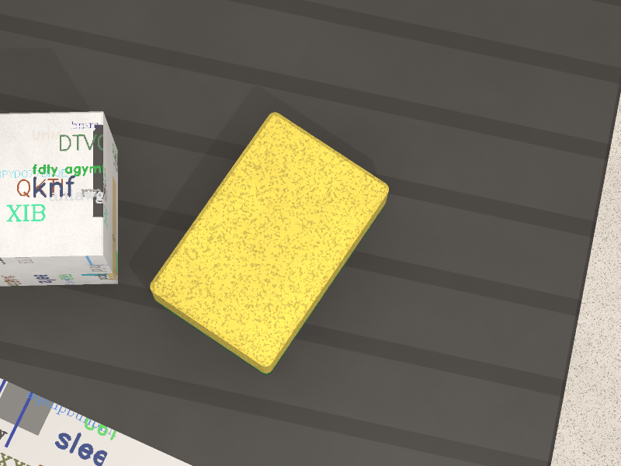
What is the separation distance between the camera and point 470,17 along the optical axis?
88.2 centimetres

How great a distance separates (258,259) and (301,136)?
0.063m

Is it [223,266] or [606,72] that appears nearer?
[223,266]

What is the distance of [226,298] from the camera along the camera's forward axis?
815 millimetres

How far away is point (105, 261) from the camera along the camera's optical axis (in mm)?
794

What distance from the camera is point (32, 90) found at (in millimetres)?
870

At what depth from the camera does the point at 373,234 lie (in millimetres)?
858

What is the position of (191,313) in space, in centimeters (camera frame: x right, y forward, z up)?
(-5.6, 81.4, -3.8)

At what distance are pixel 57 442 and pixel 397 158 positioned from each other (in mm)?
217

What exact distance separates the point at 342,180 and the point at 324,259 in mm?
39

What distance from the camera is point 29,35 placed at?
876 mm

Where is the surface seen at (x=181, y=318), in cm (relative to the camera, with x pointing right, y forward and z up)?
(-6.3, 84.2, -4.1)

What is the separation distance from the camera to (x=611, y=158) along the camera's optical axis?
67.21 inches

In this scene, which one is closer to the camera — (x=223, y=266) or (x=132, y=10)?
(x=223, y=266)

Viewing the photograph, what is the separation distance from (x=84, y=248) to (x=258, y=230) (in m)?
0.088

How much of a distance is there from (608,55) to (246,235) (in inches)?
8.28

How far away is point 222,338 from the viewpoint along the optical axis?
0.813 m

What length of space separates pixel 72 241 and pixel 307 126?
149 mm

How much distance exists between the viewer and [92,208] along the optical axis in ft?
2.571

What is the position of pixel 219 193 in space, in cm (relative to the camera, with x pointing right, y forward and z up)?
(-4.3, 82.6, 1.9)
